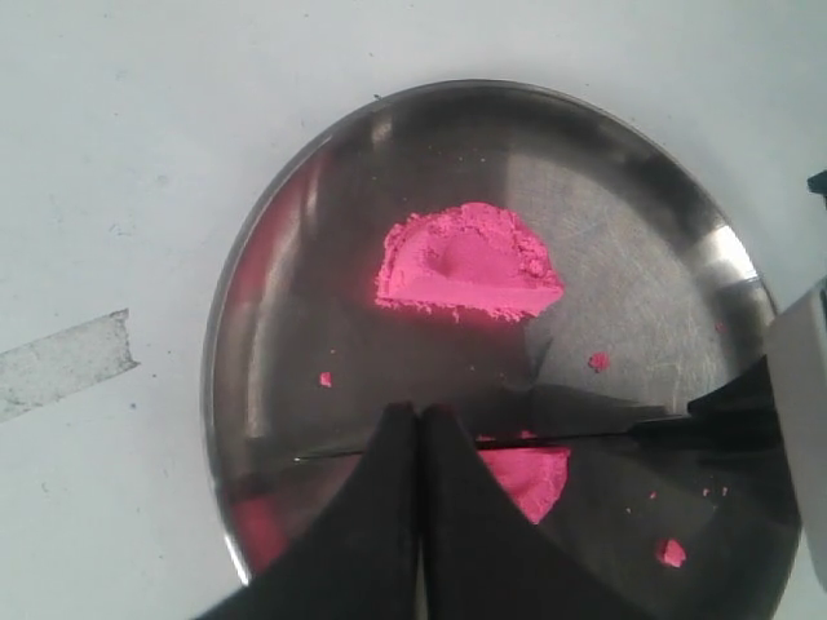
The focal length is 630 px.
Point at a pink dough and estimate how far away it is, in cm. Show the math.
Position in the image: (472, 255)
Opposite edges: (386, 249), (551, 267)
Span in pixels = sqrt((551 - 386)^2 + (267 - 249)^2) = 166 px
Real span ≈ 6.6 cm
Distance = focal length * real span / span in pixels = 630 * 6.6 / 166 = 25.0 cm
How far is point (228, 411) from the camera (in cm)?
20.9
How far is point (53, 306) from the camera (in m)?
0.21
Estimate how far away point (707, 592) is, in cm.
26.1
